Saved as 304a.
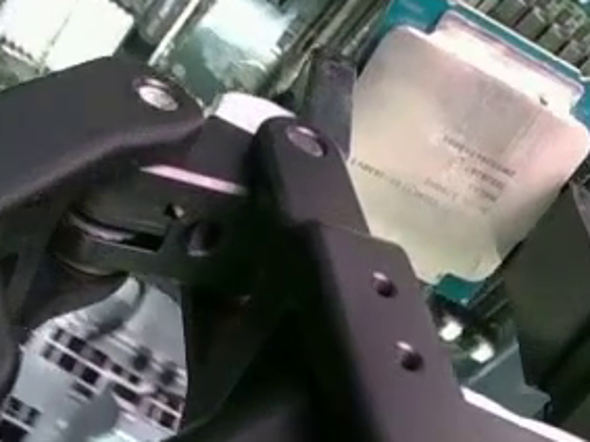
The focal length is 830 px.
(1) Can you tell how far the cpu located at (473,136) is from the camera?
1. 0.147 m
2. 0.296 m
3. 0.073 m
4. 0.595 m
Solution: 1
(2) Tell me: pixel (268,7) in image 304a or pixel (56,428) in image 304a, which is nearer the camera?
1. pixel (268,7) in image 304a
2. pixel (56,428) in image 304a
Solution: 1
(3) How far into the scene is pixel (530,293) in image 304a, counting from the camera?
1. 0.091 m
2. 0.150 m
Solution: 2
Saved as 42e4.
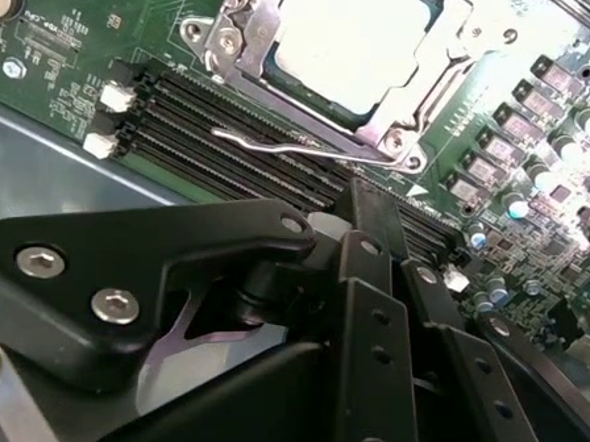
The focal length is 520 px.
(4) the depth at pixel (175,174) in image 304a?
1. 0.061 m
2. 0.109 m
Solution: 2
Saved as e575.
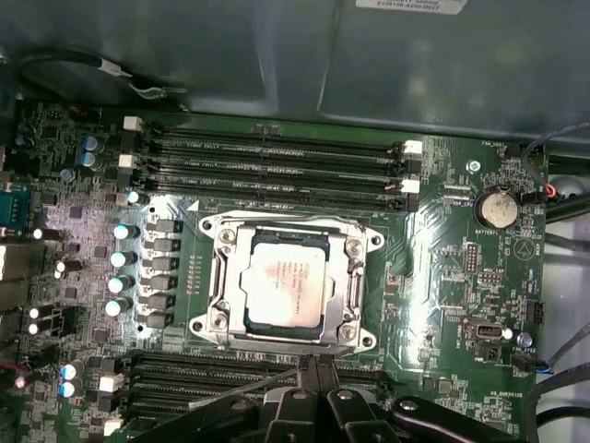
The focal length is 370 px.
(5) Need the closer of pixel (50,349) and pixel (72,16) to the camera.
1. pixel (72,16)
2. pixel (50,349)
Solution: 1
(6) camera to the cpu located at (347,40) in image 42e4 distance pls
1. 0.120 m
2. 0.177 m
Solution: 2
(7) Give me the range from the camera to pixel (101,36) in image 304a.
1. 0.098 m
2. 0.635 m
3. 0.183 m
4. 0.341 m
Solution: 4
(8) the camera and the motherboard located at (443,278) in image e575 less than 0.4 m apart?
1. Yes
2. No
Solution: 1
